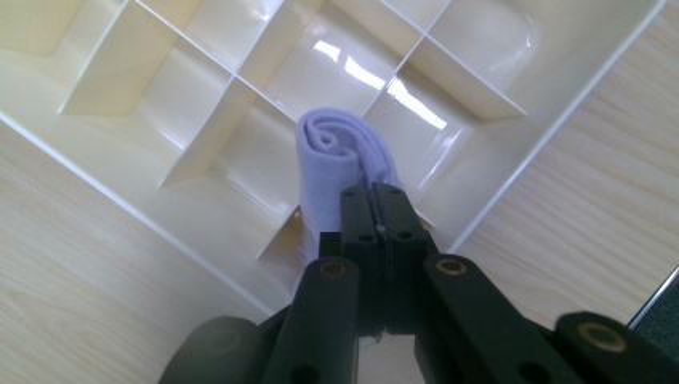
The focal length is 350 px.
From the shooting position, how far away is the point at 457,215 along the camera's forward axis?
147 mm

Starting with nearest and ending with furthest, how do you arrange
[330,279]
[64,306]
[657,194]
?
1. [330,279]
2. [657,194]
3. [64,306]

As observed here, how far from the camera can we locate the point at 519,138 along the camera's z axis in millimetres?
140

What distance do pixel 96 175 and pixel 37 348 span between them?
0.182 m

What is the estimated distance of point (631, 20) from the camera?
0.119 metres

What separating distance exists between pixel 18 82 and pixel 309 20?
5.68 inches

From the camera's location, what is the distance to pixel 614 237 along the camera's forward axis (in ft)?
0.671

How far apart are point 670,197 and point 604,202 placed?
0.036m

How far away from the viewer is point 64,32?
202 mm

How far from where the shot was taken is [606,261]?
207 mm

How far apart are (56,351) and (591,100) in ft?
1.218

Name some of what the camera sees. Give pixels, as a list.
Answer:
- cloth [327,157]

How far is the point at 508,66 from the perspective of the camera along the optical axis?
0.630ft

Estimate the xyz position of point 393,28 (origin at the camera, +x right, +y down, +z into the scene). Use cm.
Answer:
(2.6, -8.0, 16.9)

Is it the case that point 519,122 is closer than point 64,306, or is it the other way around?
point 519,122

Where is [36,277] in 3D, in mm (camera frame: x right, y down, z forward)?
(-199, 57, 227)

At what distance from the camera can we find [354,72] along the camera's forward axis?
198mm

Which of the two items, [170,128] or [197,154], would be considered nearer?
[197,154]
